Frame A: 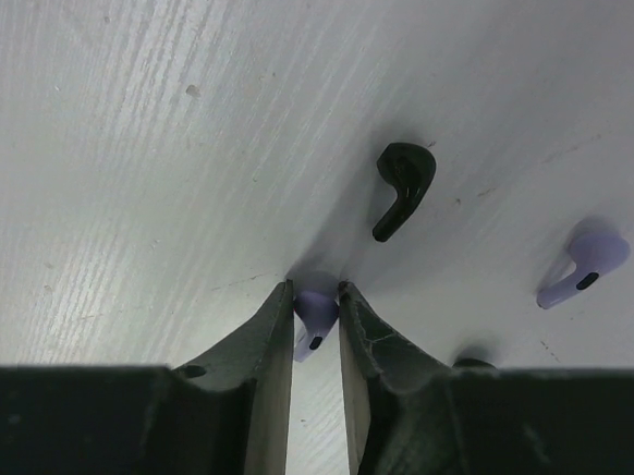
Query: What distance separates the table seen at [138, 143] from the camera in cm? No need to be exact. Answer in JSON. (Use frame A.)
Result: {"estimate_cm": 13}
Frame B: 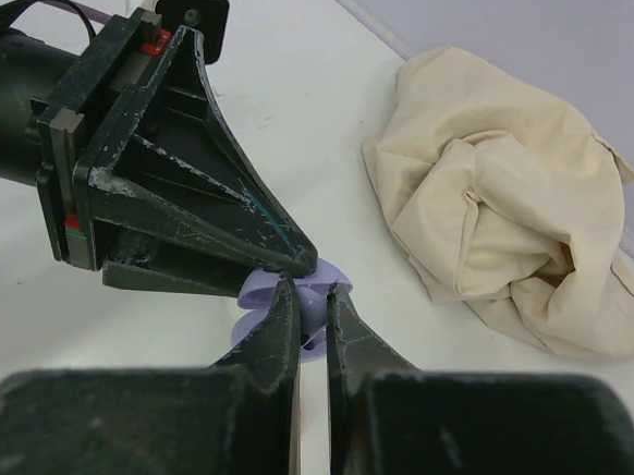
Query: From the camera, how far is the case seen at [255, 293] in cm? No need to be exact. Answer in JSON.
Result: {"estimate_cm": 16}
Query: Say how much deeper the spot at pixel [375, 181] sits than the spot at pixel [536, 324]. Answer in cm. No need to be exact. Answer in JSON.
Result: {"estimate_cm": 7}
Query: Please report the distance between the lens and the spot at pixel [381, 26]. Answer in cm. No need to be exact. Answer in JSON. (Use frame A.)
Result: {"estimate_cm": 11}
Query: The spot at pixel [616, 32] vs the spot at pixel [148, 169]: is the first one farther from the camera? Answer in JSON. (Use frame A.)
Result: {"estimate": false}
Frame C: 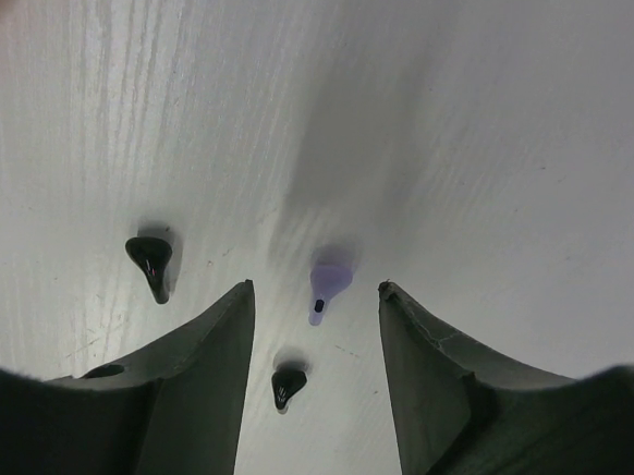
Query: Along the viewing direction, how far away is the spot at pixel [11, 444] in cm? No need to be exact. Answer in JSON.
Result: {"estimate_cm": 4}
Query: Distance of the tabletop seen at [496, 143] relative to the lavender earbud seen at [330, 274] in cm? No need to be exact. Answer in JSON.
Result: {"estimate_cm": 8}
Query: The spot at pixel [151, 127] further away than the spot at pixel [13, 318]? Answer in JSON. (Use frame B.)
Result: {"estimate": false}
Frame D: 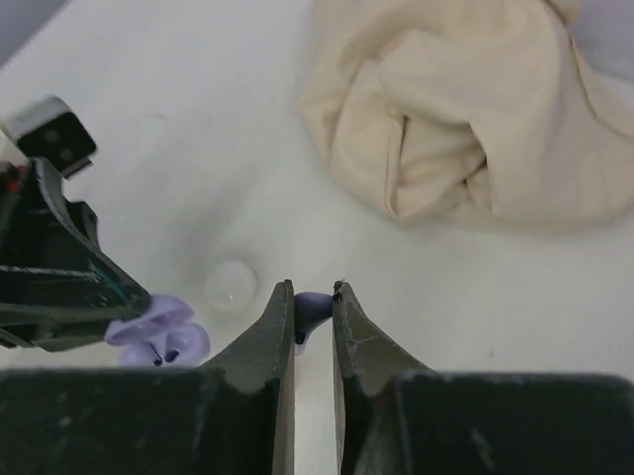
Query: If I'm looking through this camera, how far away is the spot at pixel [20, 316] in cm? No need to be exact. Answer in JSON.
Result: {"estimate_cm": 21}
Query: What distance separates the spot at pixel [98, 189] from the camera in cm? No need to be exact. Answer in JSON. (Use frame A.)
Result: {"estimate_cm": 13}
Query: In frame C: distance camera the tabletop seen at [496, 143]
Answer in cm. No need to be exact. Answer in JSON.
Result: {"estimate_cm": 15}
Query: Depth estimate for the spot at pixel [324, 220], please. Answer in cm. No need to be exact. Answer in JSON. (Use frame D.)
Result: {"estimate_cm": 43}
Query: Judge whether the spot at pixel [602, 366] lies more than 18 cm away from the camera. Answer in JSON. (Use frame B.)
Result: {"estimate": true}
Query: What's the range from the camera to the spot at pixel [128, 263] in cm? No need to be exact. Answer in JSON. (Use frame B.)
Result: {"estimate_cm": 17}
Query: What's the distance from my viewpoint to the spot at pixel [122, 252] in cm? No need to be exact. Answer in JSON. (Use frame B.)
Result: {"estimate_cm": 17}
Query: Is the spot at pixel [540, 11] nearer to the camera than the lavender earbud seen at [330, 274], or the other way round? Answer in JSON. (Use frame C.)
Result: {"estimate": "spot at pixel [540, 11]"}
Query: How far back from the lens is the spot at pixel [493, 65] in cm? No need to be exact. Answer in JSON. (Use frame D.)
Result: {"estimate_cm": 36}
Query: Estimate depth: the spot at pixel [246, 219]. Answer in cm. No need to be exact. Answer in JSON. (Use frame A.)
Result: {"estimate_cm": 14}
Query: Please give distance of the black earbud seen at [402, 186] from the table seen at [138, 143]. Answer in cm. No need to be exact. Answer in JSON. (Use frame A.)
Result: {"estimate_cm": 8}
